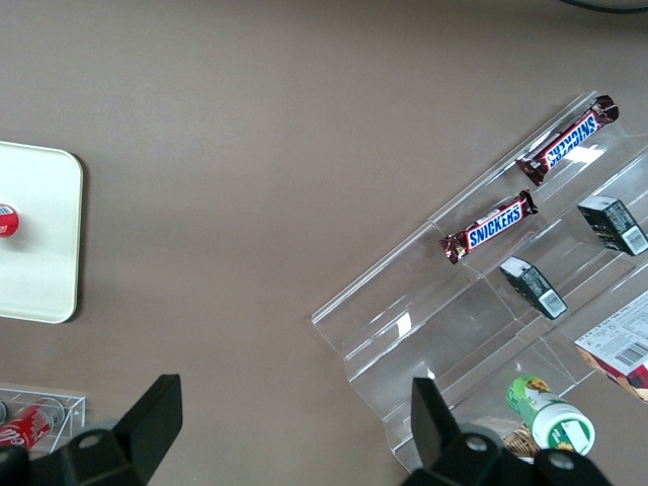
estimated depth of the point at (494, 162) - 0.59 m
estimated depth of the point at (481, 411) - 0.60 m
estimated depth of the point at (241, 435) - 0.64 m
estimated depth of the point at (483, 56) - 0.57 m
